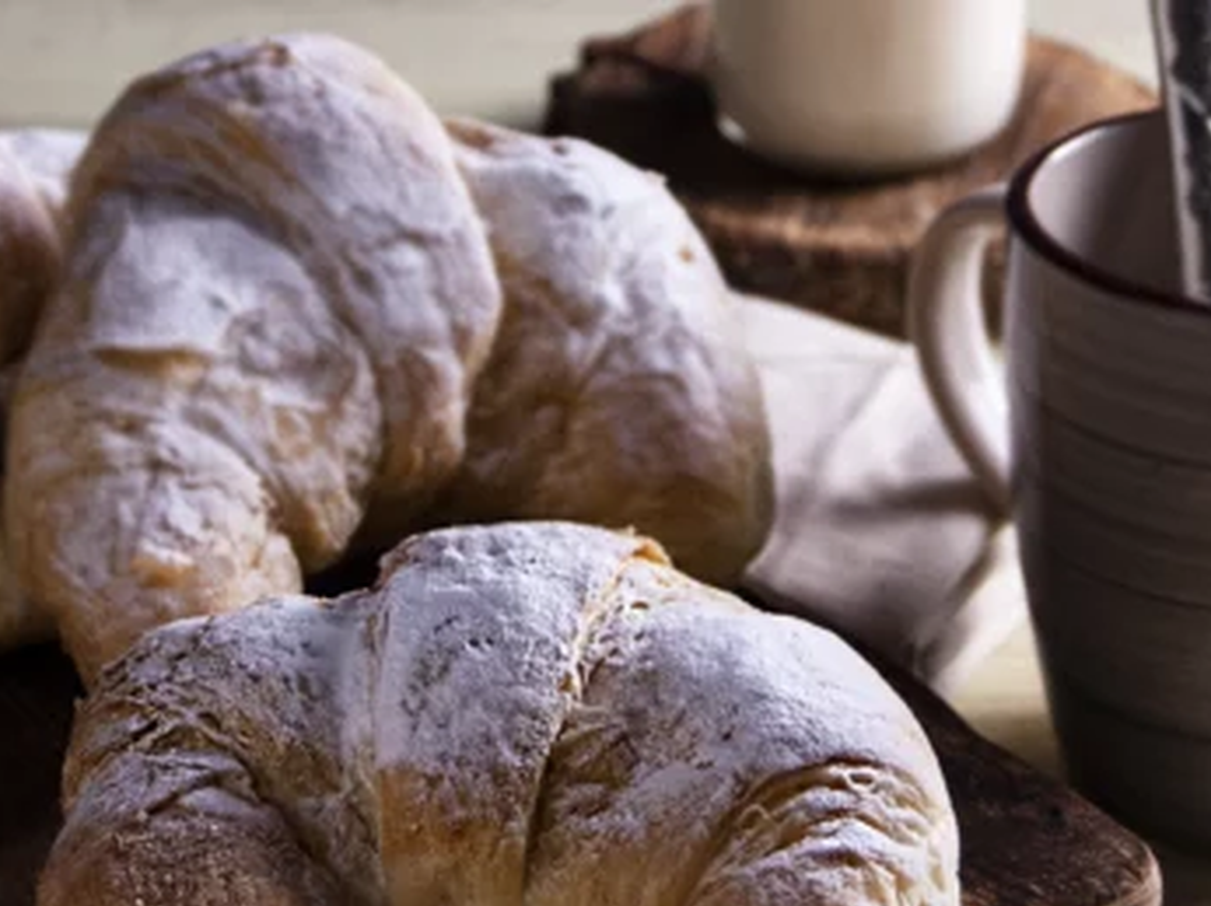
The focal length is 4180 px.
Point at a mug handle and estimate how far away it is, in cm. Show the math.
Position in the image: (964, 337)
Endpoints: (950, 208), (1002, 515)
Span in pixels = √((1002 − 950)² + (515 − 208)²) = 311 px
Physical span ≈ 5.5 cm
Depth = focal length × physical span / span in pixels = 4180 × 5.5 / 311 = 73.9 cm
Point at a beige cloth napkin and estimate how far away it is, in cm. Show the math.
Position in the image: (876, 501)
Endpoints: (771, 302), (964, 676)
Span in pixels = √((964 − 771)² + (676 − 302)²) = 421 px
Physical span ≈ 7.5 cm
Depth = focal length × physical span / span in pixels = 4180 × 7.5 / 421 = 74.5 cm
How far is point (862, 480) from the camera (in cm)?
75.7
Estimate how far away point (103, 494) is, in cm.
65.6
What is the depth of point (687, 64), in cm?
93.7
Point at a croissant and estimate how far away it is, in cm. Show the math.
Position in the image: (512, 844)
Endpoints: (64, 802), (953, 879)
Span in pixels = √((953 − 64)² + (879 − 802)²) = 892 px
Physical span ≈ 12.4 cm
Depth = focal length × physical span / span in pixels = 4180 × 12.4 / 892 = 58.1 cm
